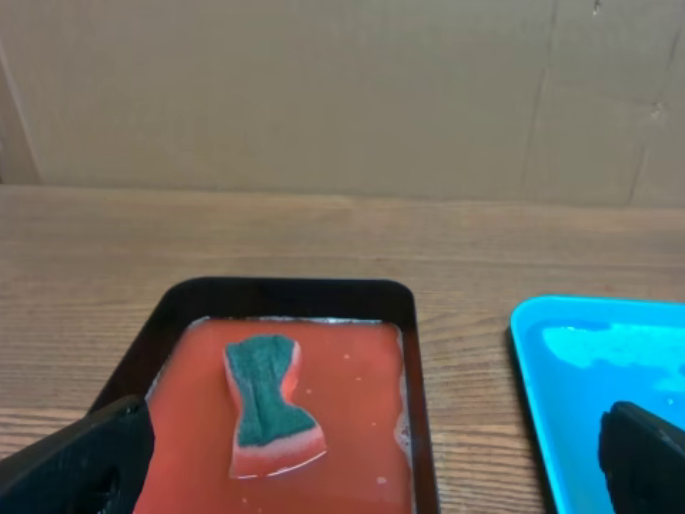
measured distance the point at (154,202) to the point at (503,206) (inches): 17.6
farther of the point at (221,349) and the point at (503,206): point at (503,206)
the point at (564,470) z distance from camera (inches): 10.1
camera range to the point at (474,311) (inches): 15.5
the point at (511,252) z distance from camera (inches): 19.1
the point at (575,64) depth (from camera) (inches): 20.5
